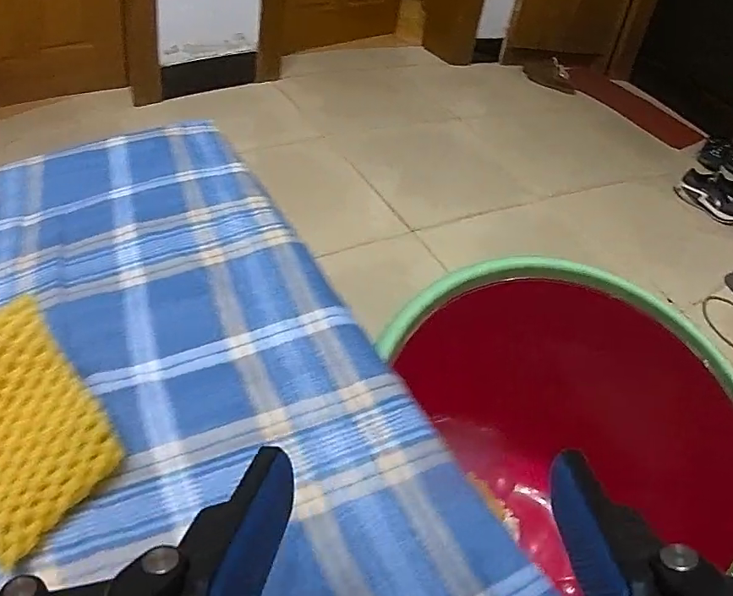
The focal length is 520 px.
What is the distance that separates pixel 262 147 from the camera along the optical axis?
4.737 ft

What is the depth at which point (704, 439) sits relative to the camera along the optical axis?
280mm

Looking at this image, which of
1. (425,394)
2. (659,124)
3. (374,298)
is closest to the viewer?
(425,394)

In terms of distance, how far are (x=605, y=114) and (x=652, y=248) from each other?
0.99 m

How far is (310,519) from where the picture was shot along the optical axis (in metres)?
0.18

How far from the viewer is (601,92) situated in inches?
86.23

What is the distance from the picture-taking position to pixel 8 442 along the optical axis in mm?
158

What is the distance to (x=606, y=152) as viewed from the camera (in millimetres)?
1700

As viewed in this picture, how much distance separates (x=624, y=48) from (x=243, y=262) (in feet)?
9.30

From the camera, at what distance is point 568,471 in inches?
3.92

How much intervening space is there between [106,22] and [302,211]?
113.5 centimetres

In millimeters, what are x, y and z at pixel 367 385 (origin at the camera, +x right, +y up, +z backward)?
(0, -39, -231)

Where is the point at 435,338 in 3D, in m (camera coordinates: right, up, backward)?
(0.043, -0.025, -0.318)

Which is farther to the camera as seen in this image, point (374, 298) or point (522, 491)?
point (374, 298)

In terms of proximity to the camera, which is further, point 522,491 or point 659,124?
point 659,124

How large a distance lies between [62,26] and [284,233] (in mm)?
1837

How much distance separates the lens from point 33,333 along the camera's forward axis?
17.6cm

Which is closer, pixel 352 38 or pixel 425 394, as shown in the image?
pixel 425 394

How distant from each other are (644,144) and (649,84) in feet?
2.87

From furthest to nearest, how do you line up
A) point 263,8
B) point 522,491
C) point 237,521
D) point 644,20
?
point 644,20 > point 263,8 > point 522,491 > point 237,521

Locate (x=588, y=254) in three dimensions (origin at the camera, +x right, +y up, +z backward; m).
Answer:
(0.565, 0.117, -1.242)

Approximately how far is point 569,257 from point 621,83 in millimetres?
1824

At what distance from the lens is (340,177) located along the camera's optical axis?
136.8cm
